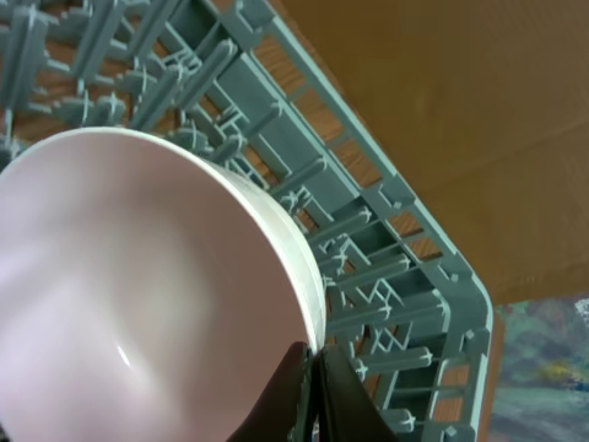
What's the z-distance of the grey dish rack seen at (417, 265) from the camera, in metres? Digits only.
0.357
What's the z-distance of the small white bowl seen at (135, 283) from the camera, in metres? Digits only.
0.154
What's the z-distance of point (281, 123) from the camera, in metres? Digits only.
0.331
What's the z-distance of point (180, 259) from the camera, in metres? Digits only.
0.150
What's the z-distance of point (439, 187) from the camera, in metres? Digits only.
0.513
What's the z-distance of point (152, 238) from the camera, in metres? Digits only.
0.148
